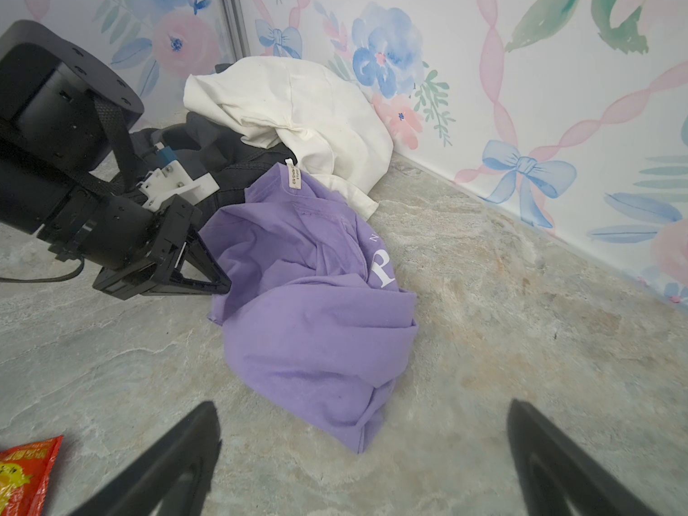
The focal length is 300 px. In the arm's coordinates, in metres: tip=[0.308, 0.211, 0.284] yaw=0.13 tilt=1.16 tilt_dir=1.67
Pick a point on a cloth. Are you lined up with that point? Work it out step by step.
Cloth: pixel (315, 311)
Where the gripper would land if lowered straight down: (338, 482)
Gap right in the image ≈ -0.031 m
Gap up in the image ≈ 0.121 m
Image right, in the arm's axes = (cos(yaw), sin(yaw)) = (cos(0.13), sin(0.13)) = (0.992, 0.130)
Image up, in the arm's axes = (-sin(yaw), cos(yaw)) = (-0.130, 0.992)
Move = gap right × image right + gap up × image up = -0.031 × (0.992, 0.130) + 0.121 × (-0.130, 0.992) = (-0.046, 0.116) m
Target = tip + move = (0.308, 0.211) + (-0.046, 0.116) = (0.262, 0.327) m
Length of the move = √((-0.046)² + 0.116²) = 0.125 m
Lined up (within 0.02 m)? 0.125 ≥ 0.02, so no
